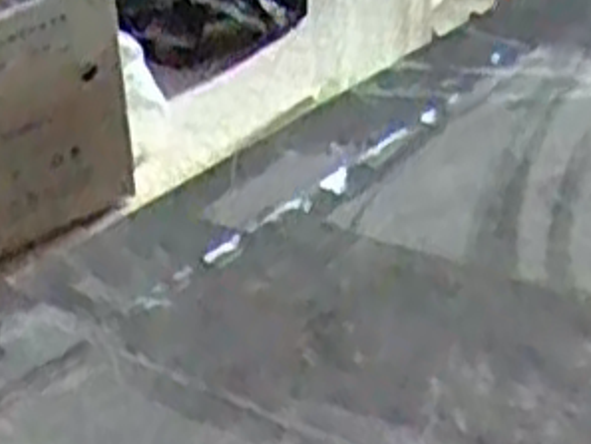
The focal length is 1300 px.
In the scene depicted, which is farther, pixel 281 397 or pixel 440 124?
pixel 440 124

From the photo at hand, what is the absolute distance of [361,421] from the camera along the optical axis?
0.497m

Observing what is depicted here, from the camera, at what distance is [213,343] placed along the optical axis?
532mm

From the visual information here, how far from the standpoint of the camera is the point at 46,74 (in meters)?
0.840

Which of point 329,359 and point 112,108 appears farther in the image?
point 112,108

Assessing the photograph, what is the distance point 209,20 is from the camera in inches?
42.18

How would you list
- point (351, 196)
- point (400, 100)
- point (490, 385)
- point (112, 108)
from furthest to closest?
point (112, 108)
point (400, 100)
point (351, 196)
point (490, 385)

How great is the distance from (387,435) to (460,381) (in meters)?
0.038

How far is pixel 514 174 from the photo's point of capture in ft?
2.018

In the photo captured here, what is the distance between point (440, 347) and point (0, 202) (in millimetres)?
439

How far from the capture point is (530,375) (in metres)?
0.513

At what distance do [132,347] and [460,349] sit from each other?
0.132 metres

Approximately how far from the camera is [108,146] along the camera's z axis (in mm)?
927

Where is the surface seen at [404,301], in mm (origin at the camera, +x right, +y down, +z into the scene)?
(45, 33, 547)

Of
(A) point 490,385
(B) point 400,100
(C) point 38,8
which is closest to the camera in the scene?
(A) point 490,385

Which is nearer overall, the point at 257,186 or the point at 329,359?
the point at 329,359

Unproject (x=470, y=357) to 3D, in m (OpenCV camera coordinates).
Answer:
(0.068, 0.053, 0.517)

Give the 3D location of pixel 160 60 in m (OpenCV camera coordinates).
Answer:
(-0.109, -0.130, 1.043)

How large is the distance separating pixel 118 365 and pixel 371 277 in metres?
0.116

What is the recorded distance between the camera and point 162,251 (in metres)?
0.582

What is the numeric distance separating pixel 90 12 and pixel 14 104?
0.078 meters

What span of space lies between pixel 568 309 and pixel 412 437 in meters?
0.093

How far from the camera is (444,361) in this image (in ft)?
1.695
